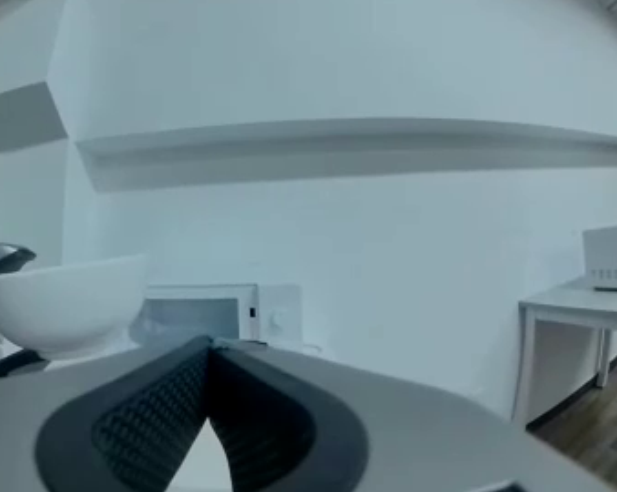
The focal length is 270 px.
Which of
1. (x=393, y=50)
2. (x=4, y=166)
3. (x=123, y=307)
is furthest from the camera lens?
(x=393, y=50)

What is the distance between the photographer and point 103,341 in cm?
10.3

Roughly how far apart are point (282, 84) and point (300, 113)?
0.385 feet

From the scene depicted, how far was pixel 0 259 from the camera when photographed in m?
0.089

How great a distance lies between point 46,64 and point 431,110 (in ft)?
4.145

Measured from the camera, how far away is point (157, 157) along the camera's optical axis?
2.703ft

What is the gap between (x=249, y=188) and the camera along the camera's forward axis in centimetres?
90.2

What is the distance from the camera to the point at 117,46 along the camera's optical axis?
2.115ft

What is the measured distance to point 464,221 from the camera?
1101 millimetres

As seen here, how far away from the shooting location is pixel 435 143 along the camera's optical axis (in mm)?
1087

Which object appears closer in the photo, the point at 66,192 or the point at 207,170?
the point at 66,192

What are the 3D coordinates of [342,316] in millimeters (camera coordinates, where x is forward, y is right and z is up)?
(970, 118, -236)

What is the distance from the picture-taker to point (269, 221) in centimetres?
91.6

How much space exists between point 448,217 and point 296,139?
65.0cm

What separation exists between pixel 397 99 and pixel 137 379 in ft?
3.378

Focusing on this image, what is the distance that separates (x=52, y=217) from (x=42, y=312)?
810 millimetres

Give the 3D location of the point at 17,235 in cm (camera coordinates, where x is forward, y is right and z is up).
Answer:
(53.4, -87.6, -0.6)

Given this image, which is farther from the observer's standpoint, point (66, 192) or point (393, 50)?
point (393, 50)

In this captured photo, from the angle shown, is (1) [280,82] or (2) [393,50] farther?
(2) [393,50]

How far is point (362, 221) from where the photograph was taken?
99.5 centimetres

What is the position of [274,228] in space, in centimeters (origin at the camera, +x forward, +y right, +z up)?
(92.0, -11.0, 5.7)

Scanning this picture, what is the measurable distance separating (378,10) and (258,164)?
0.805m

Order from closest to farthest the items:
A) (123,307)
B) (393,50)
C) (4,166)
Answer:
(123,307) → (4,166) → (393,50)
